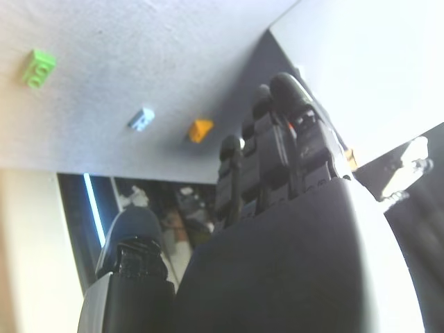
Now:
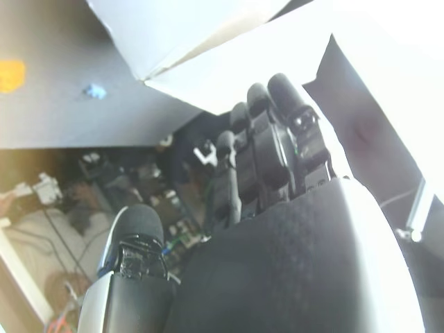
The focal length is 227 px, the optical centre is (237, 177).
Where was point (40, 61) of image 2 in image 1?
[215, 121]
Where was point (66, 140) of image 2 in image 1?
[199, 178]
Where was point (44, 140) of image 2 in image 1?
[186, 177]
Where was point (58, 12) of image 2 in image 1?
[242, 88]
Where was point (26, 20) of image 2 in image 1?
[222, 94]
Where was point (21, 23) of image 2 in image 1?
[218, 96]
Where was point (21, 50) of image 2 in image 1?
[209, 113]
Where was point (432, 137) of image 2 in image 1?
out of view
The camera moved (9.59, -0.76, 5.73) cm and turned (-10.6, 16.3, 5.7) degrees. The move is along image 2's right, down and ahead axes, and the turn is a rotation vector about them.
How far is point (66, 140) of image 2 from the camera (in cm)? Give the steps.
In image 1: (199, 178)
Lens distortion: small
Corrected for the turn = (199, 178) rotated by (10.6, -16.3, -5.7) degrees = (124, 141)
Parallax in x = 124 − 66 = 58 px
Pixels from centre = 124 − 237 = -113 px
Depth = (focal length × move right − pixels from centre × move ahead) / parallax = (227 × 9.59 − (-113) × 5.73) / 58 = (2176.93 − (-647.49)) / 58 = 2824.42 / 58 = 48.7 cm
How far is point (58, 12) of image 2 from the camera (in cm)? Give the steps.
In image 1: (242, 88)
Lens distortion: too large to triangulate
Depth by eye ≈ 24.4 cm
